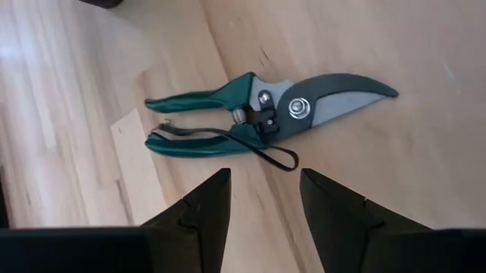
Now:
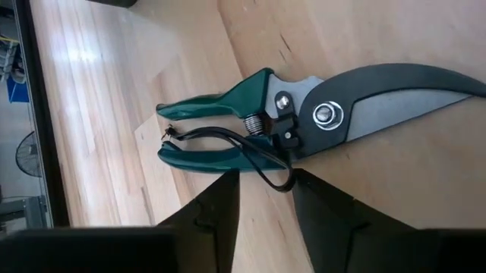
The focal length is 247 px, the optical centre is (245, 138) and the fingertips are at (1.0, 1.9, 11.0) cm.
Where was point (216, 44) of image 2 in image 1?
[204, 50]
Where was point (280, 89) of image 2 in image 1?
[262, 88]
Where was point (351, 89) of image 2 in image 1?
[314, 90]
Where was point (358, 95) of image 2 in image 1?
[319, 94]
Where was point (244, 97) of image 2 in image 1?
[232, 94]
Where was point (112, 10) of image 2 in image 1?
[87, 10]
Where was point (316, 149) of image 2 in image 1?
[289, 132]
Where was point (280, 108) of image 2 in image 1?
[262, 103]
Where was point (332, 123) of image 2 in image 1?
[302, 113]
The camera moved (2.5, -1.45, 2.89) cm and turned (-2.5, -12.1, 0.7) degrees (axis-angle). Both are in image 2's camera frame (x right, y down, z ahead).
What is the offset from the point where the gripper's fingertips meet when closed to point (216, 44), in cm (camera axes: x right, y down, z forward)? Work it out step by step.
Same point in image 1: (204, 50)
Lens distortion: small
Corrected for the turn = (204, 50) rotated by (2.5, 12.1, -0.7) degrees = (255, 39)
Parallax in x = 255 - 216 = 39 px
Pixels from centre = 255 - 245 = 10 px
Depth = (focal length · move right - pixels from centre · move ahead) / parallax = (247 · 2.5 - 10 · 2.89) / 39 = (617.5 - 28.9) / 39 = 588.6 / 39 = 15.1 cm
Right of the camera = (x - centre x) · depth / focal length = (216 - 245) · 15.1 / 247 = -1.8 cm
Down from the camera = (y - centre y) · depth / focal length = (44 - 138) · 15.1 / 247 = -5.7 cm
Offset = (right, down, depth) - fingertips = (-1.8, -5.7, 15.1) - (1.0, 1.9, 11.0) = (-2.8, -7.6, 4.1) cm
Would the fingertips close on that exact spot? no
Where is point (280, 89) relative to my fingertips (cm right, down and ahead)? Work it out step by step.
Same point in image 1: (262, 88)
Lens distortion: small
Corrected for the turn = (262, 88) rotated by (2.5, 12.1, -0.7) degrees = (316, 74)
Parallax in x = 316 - 280 = 36 px
Pixels from centre = 316 - 245 = 71 px
Depth = (focal length · move right - pixels from centre · move ahead) / parallax = (247 · 2.5 - 71 · 2.89) / 36 = (617.5 - 205.19) / 36 = 412.31 / 36 = 11.5 cm
Right of the camera = (x - centre x) · depth / focal length = (280 - 245) · 11.5 / 247 = 1.6 cm
Down from the camera = (y - centre y) · depth / focal length = (89 - 138) · 11.5 / 247 = -2.3 cm
Offset = (right, down, depth) - fingertips = (1.6, -2.3, 11.5) - (1.0, 1.9, 11.0) = (0.6, -4.2, 0.5) cm
Would the fingertips close on that exact spot? no
